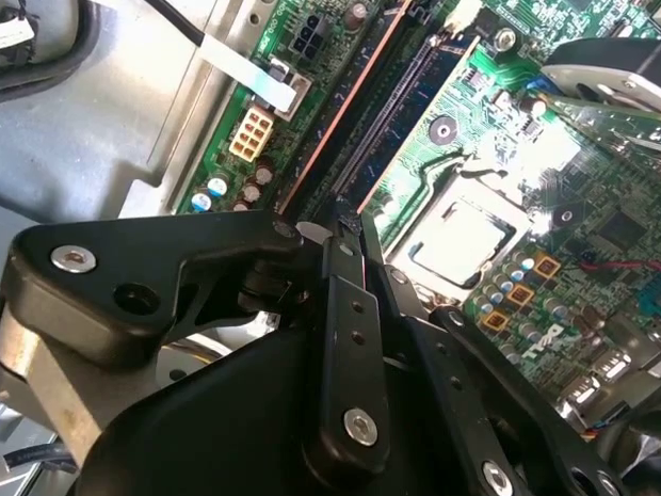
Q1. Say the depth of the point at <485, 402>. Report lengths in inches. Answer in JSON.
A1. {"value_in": 3.9}

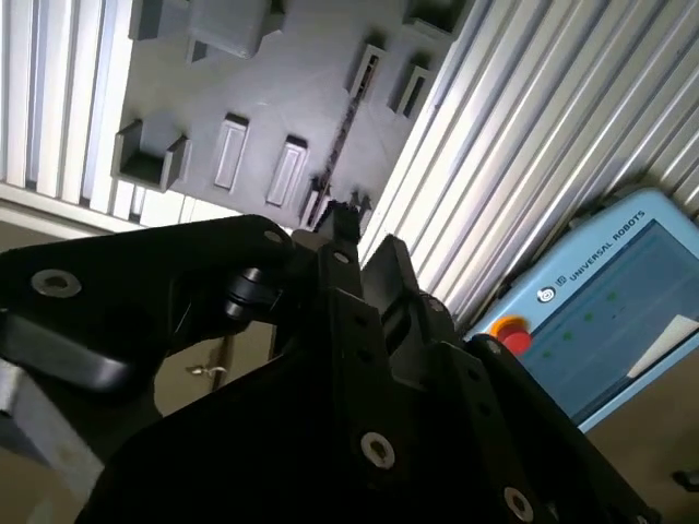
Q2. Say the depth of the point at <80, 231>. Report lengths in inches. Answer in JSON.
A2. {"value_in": 14.4}

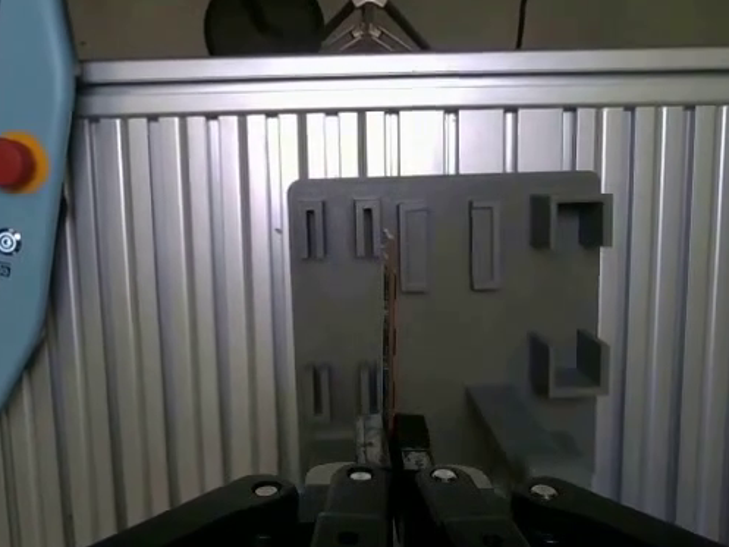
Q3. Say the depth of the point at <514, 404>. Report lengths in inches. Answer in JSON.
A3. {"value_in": 14.5}

